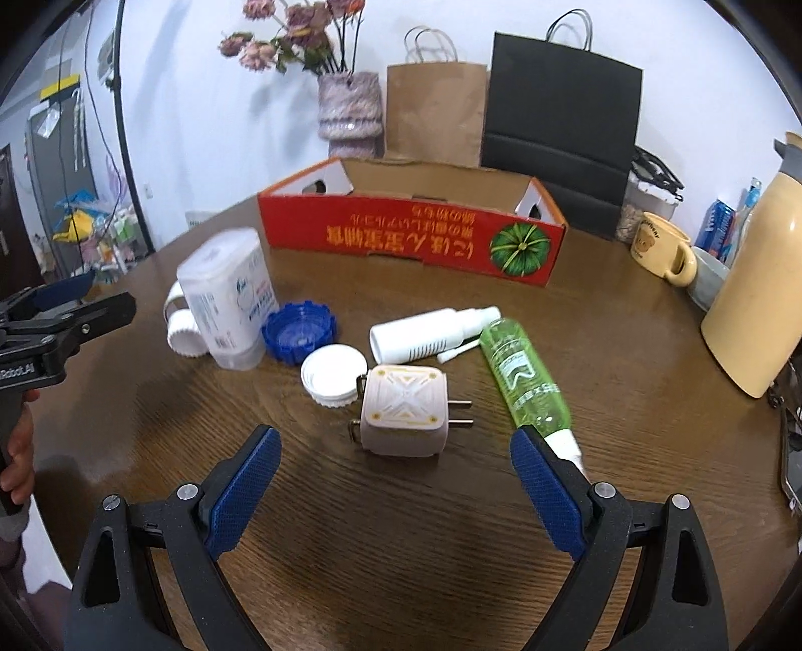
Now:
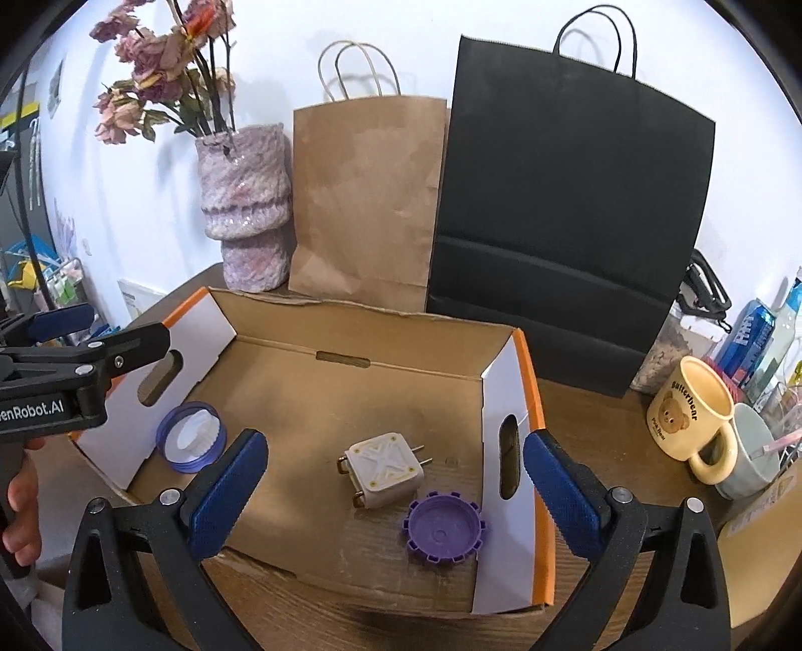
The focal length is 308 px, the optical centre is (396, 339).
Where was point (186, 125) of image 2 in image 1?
[310, 67]
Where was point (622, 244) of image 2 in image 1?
[590, 137]
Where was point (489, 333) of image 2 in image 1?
[518, 180]
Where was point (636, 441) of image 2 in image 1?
[622, 258]
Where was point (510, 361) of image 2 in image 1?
[530, 191]
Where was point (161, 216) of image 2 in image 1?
[251, 144]
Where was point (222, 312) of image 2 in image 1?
[346, 173]
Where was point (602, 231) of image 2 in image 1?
[577, 130]
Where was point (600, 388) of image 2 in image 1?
[594, 232]
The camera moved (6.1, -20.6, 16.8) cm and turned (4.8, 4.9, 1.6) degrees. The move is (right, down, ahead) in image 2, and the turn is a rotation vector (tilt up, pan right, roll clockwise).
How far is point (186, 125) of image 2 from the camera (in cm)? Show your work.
Match in image 1: (310, 67)
Lens distortion: too large to triangulate
Estimated depth ≈ 25.6 cm
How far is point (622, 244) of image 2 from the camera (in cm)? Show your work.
Match in image 1: (590, 137)
Lens distortion: too large to triangulate
Estimated depth ≈ 20.6 cm
